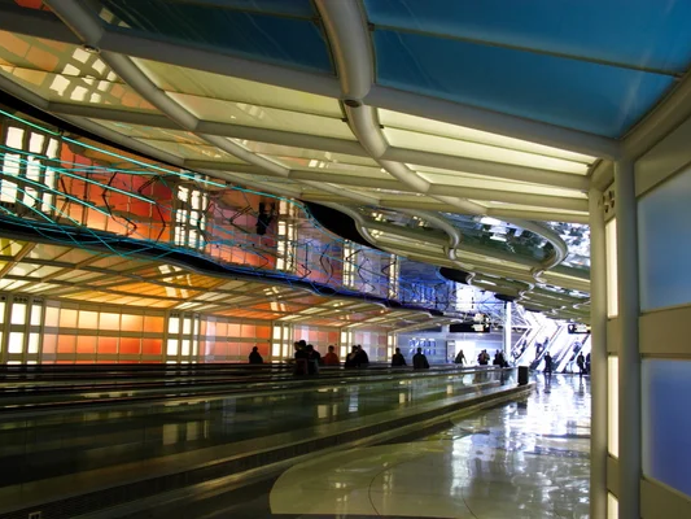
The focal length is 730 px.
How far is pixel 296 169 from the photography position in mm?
10812

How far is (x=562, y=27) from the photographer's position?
3933 millimetres

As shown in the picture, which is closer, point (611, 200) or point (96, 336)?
point (611, 200)

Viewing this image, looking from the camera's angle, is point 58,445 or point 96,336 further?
point 96,336

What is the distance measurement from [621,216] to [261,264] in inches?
1149

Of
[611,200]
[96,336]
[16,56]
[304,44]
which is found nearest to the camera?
[304,44]

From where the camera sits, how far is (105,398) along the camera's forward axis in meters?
8.66

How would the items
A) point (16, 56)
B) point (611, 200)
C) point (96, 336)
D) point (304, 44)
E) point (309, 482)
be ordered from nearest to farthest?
1. point (304, 44)
2. point (611, 200)
3. point (16, 56)
4. point (309, 482)
5. point (96, 336)

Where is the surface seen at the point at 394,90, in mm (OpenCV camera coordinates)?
(361, -1239, 5344)

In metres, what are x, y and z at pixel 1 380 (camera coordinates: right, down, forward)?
(-5.39, 1.90, 11.45)

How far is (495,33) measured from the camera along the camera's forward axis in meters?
4.15

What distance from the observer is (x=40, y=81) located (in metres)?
8.32

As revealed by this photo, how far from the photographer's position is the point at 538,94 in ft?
16.2

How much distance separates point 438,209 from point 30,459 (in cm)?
756

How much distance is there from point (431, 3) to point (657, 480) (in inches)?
139

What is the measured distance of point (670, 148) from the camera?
15.7ft

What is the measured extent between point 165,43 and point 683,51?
3539 mm

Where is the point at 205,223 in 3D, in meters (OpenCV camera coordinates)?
(-5.45, -1.39, 28.40)

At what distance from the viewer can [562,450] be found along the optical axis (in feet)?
42.9

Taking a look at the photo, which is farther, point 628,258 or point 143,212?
point 143,212

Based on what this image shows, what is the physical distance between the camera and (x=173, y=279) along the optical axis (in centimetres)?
2640

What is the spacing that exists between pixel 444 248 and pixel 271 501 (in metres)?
13.6

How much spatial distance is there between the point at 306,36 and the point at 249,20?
418 millimetres
